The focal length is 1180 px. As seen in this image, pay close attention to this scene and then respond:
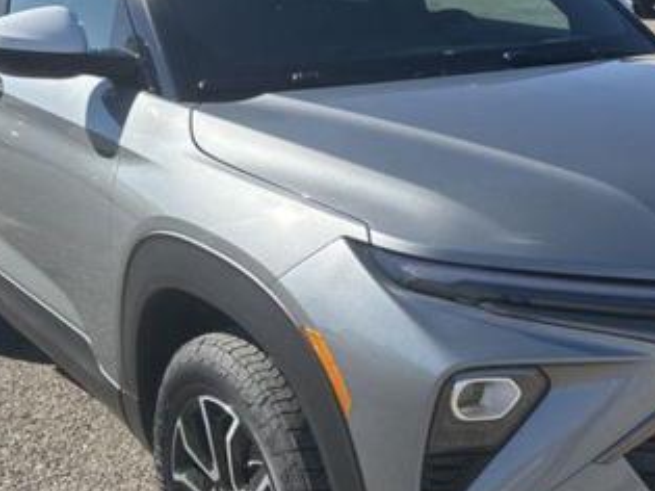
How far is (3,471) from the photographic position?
12.7ft

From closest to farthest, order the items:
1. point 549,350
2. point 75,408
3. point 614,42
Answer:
point 549,350
point 614,42
point 75,408

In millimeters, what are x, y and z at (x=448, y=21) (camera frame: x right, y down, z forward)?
(366, -677, 3566)

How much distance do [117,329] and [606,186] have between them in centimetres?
139

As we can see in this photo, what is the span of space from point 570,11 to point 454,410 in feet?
6.90

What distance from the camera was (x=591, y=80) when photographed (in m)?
3.13

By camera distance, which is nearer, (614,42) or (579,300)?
(579,300)

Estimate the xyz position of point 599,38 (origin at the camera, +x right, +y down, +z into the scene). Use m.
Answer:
(0.85, -0.65, 3.64)

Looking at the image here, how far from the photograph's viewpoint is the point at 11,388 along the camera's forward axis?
4534mm

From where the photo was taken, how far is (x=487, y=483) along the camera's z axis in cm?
206

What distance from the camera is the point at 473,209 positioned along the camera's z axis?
2.22 m

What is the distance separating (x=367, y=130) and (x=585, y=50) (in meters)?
1.18

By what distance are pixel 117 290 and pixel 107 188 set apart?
0.84 feet

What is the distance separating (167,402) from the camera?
2.84m

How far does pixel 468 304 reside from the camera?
2.08 m

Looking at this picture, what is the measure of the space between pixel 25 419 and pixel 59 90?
1.43 metres

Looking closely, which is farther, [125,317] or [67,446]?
[67,446]

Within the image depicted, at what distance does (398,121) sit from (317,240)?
50 centimetres

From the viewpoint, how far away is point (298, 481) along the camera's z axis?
234cm

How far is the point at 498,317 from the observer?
81.1 inches

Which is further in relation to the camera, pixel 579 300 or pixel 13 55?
pixel 13 55

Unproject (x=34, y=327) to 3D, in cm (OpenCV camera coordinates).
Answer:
(-90, 26, 375)

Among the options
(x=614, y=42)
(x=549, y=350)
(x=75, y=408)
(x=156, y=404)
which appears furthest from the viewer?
(x=75, y=408)
